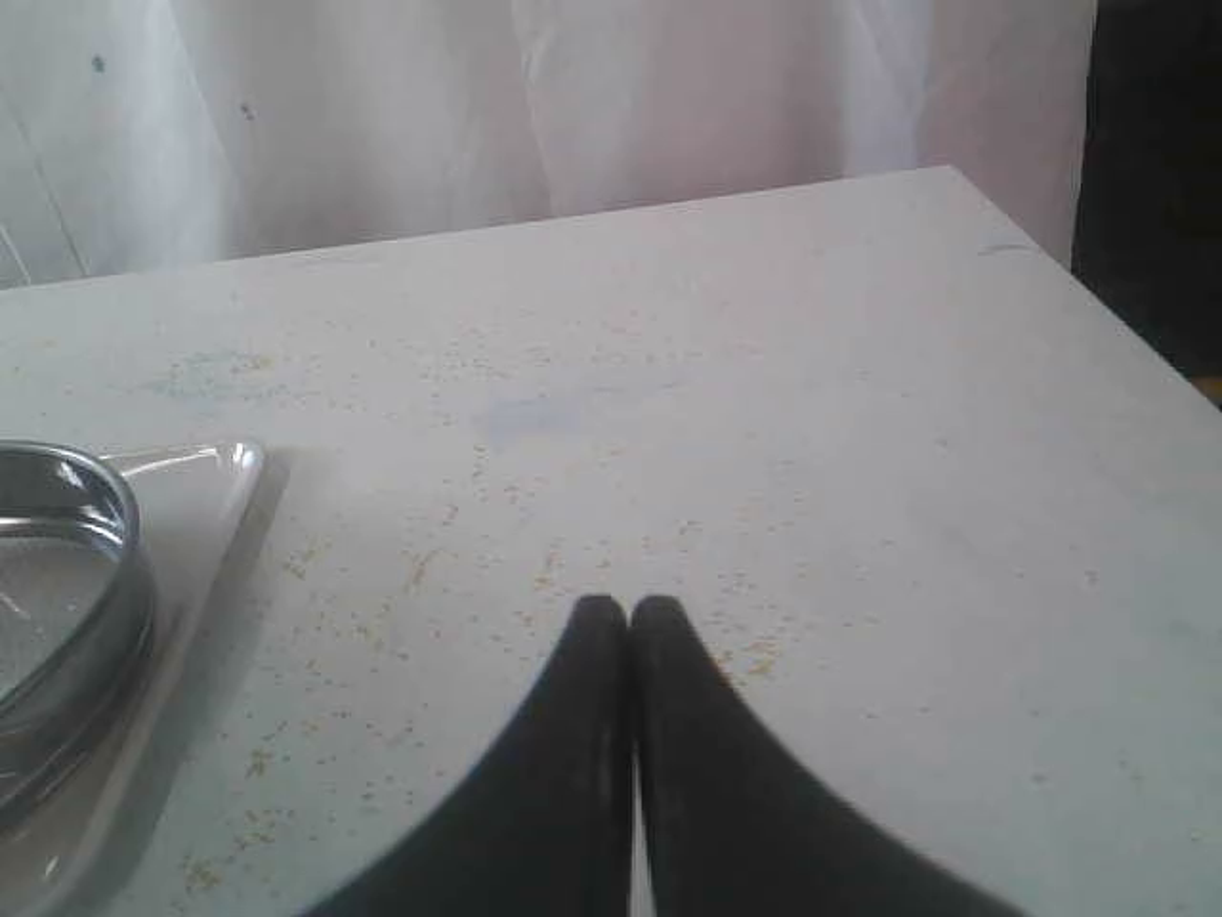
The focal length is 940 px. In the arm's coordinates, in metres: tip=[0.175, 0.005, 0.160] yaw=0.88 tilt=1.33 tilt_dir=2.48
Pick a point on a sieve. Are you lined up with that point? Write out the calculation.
Sieve: pixel (67, 572)
Going straight down, the gripper lands: below the picture
Error right in the picture ≈ -0.247 m
Error up in the picture ≈ 0.217 m
Picture right, in the arm's axes = (cos(yaw), sin(yaw)) = (cos(0.88), sin(0.88)) = (0.637, 0.771)
Picture up, in the arm's axes = (-sin(yaw), cos(yaw)) = (-0.771, 0.637)
Move = error right × picture right + error up × picture up = -0.247 × (0.637, 0.771) + 0.217 × (-0.771, 0.637) = (-0.325, -0.052) m
New position = tip + move = (0.175, 0.005) + (-0.325, -0.052) = (-0.150, -0.047) m
Length of the move = √((-0.325)² + (-0.052)²) = 0.329 m
Lined up (within 0.02 m)? 0.329 ≥ 0.02, so no
